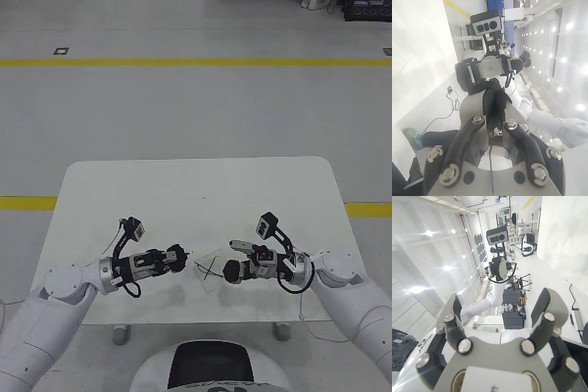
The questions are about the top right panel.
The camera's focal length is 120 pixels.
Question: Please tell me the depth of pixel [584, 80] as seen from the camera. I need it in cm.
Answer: about 435.7cm

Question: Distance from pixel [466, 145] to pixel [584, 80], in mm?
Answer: about 5744mm

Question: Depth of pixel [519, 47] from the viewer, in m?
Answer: about 6.466m

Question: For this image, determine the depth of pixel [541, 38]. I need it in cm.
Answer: about 605.8cm

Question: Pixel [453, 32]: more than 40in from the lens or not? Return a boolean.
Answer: true

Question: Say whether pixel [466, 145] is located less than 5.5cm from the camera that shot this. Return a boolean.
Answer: false

